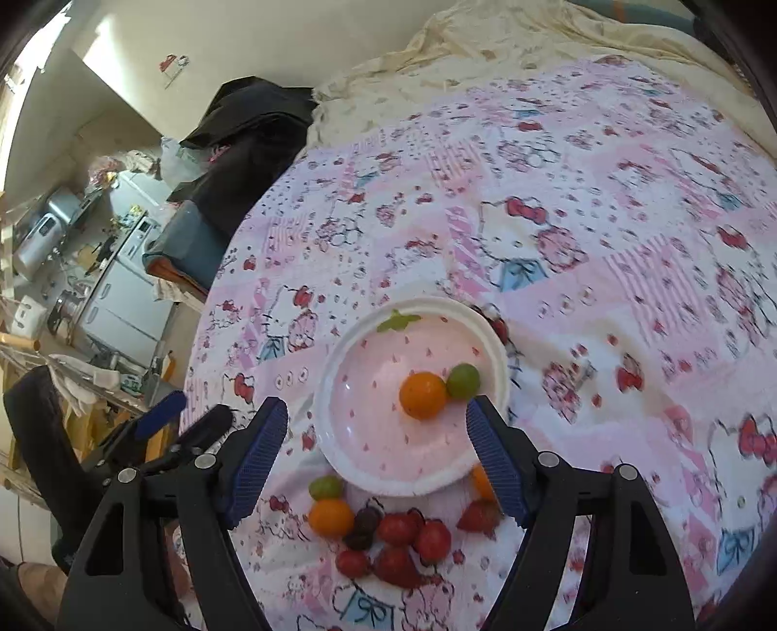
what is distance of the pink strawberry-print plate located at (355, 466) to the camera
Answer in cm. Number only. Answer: 25.7
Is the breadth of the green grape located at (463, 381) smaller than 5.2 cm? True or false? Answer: true
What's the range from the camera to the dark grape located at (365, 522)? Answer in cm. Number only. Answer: 22.4
